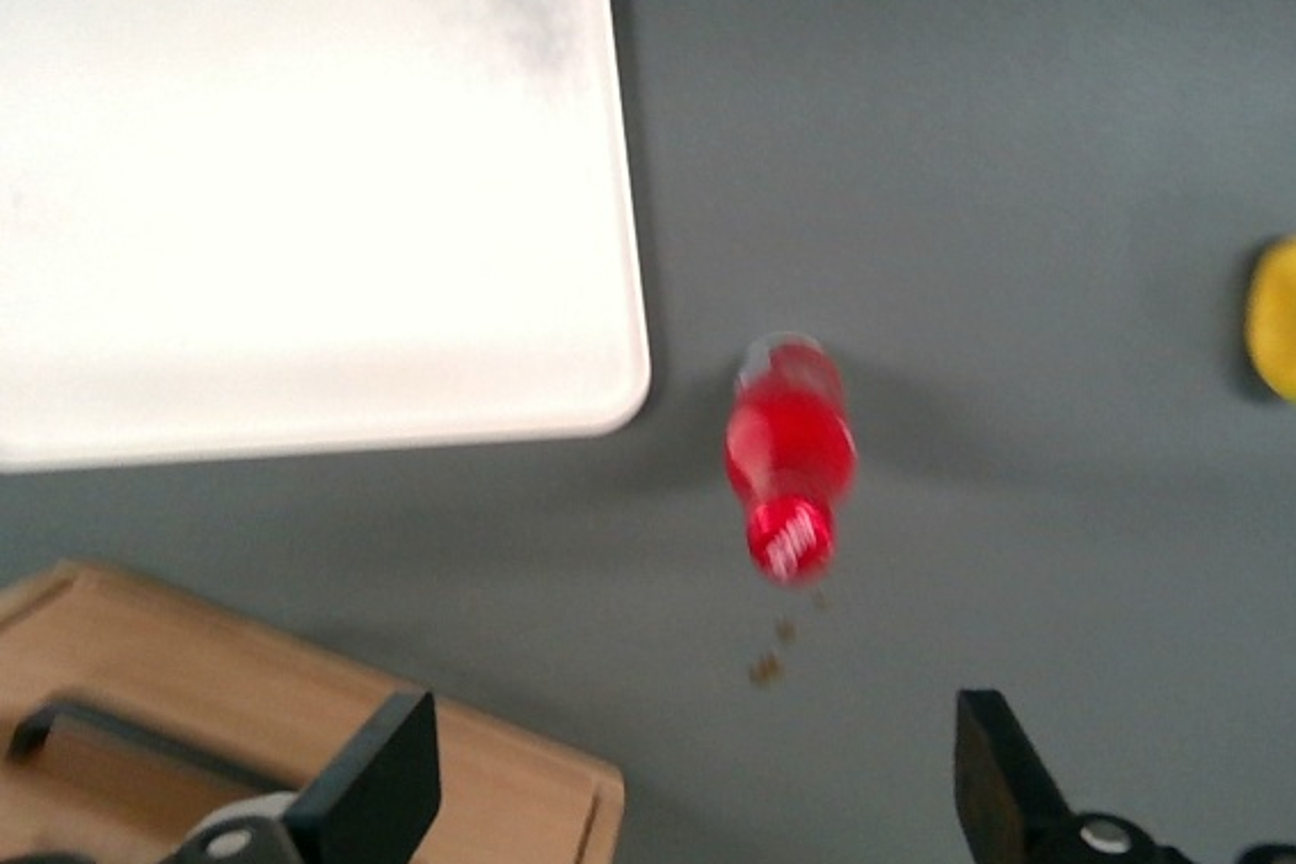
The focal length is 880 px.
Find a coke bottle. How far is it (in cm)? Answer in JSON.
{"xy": [789, 453], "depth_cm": 31.0}
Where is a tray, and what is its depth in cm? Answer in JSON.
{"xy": [298, 154], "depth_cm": 41.7}
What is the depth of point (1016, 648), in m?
0.49
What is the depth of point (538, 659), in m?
0.50
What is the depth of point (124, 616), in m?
0.46
